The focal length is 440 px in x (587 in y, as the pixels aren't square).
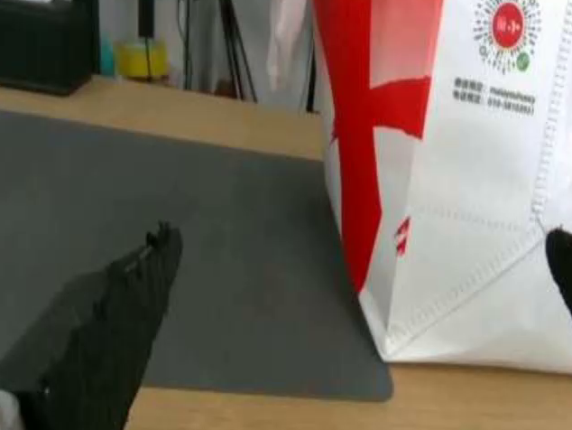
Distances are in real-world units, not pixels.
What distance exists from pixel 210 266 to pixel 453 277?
227 mm

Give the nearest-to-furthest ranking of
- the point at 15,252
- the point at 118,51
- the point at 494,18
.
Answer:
the point at 494,18
the point at 15,252
the point at 118,51

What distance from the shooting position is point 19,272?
38.2cm

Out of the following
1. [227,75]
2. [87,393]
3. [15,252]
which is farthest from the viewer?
[227,75]

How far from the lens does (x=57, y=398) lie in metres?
0.079

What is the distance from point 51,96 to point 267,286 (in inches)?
17.91

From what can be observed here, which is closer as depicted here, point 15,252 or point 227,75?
point 15,252

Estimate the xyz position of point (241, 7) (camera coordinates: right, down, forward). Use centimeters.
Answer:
(-26.2, -93.9, 273.1)

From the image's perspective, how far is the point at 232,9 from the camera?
100.10 inches

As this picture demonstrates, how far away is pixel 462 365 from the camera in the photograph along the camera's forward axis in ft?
1.100

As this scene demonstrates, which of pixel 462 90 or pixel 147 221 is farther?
pixel 147 221

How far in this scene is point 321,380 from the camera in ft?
1.049

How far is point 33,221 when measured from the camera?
1.438 feet

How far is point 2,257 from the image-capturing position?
39.4cm

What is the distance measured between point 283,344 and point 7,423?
283 millimetres

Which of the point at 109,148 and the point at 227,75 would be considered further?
the point at 227,75

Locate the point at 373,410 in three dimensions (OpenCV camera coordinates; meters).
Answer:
(0.061, 0.103, 0.299)

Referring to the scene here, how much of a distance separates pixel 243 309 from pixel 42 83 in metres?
0.500

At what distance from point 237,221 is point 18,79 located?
431mm

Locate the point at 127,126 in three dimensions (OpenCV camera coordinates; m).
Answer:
(-0.220, -0.093, 0.644)

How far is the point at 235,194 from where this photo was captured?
1.757 feet

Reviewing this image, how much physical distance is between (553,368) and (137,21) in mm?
1464

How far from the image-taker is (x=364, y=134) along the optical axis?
0.981 ft
